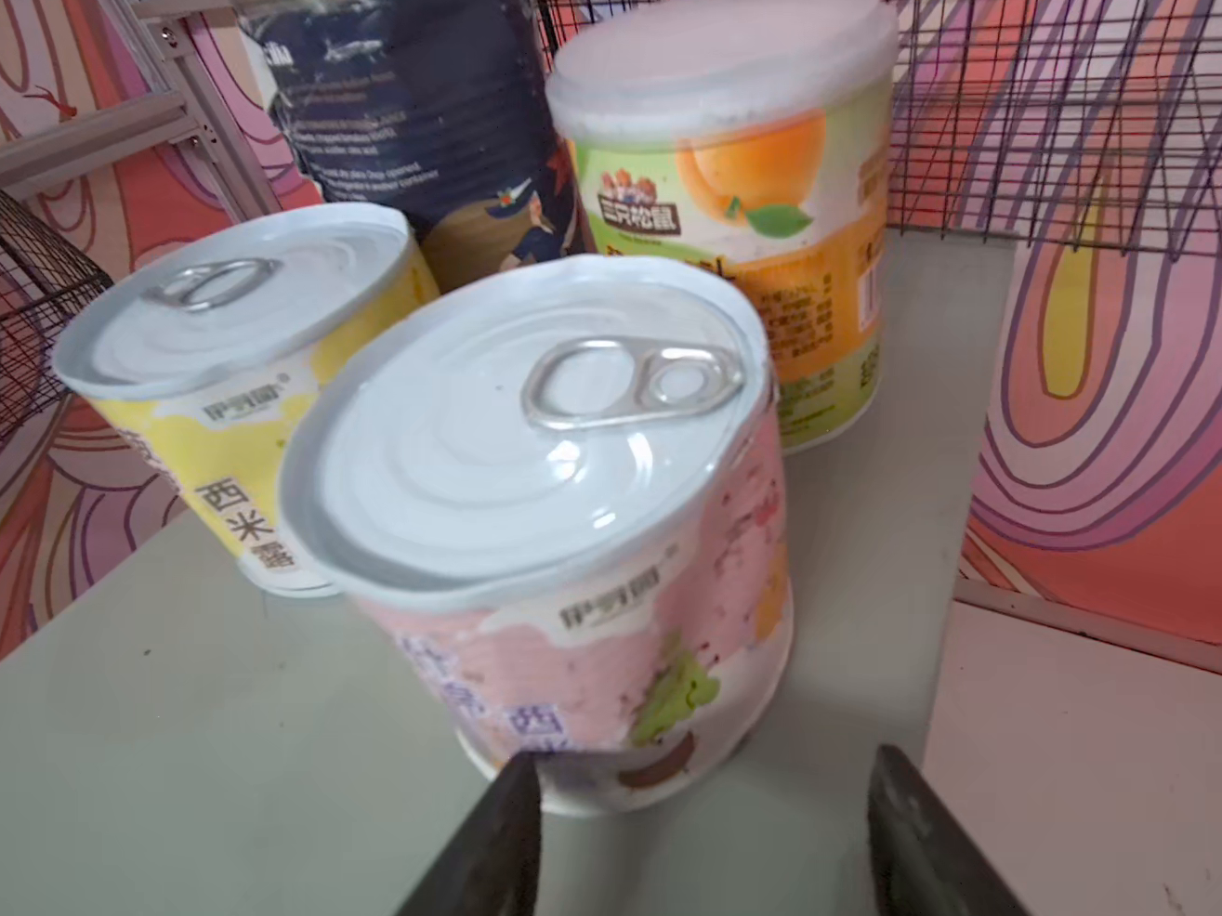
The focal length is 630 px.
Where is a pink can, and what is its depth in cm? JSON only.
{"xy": [551, 490], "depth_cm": 8.3}
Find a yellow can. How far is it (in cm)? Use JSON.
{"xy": [224, 373], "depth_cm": 11.9}
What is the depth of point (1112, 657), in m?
0.467
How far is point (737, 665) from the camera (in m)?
0.104
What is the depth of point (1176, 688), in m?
0.445
